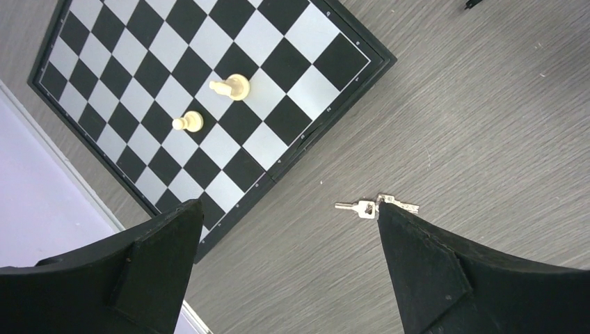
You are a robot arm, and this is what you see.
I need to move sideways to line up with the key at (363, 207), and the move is 7.2 cm to the right.
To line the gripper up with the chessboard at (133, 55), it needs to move 16.9 cm to the left.
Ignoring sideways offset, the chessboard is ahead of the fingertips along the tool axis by 21.7 cm.
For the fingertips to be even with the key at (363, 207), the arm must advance 8.1 cm.
